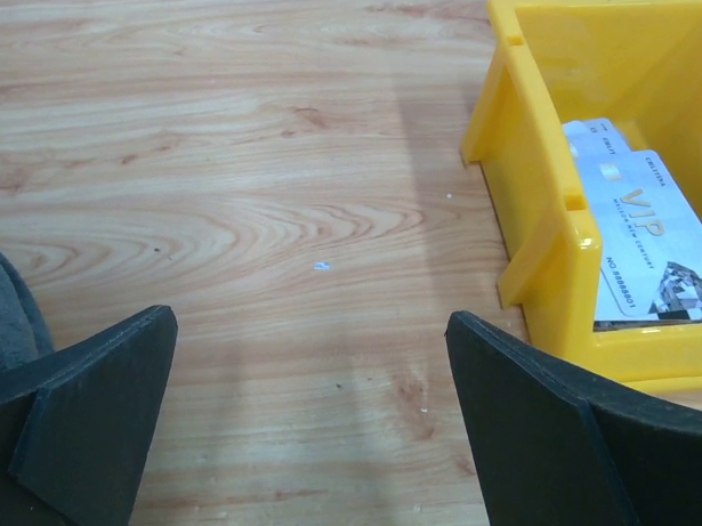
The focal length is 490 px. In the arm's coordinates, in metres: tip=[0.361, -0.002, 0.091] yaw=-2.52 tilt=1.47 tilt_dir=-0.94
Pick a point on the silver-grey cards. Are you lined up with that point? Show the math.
Silver-grey cards: at (653, 234)
Where the gripper would land if lowered vertically: (314, 400)
Error right in the image ≈ 0.155 m
Error up in the image ≈ 0.067 m
Image right, in the arm's axes = (cos(yaw), sin(yaw)) = (cos(-2.52), sin(-2.52)) = (-0.813, -0.582)
Image up, in the arm's axes = (-sin(yaw), cos(yaw)) = (0.582, -0.813)
Move = error right * image right + error up * image up = 0.155 * (-0.813, -0.582) + 0.067 * (0.582, -0.813) = (-0.087, -0.145) m
Goal = tip + move = (0.361, -0.002) + (-0.087, -0.145) = (0.274, -0.147) m
Length of the move = sqrt((-0.087)^2 + (-0.145)^2) = 0.169 m
Lined up (within 0.02 m)? 0.169 >= 0.02, so no
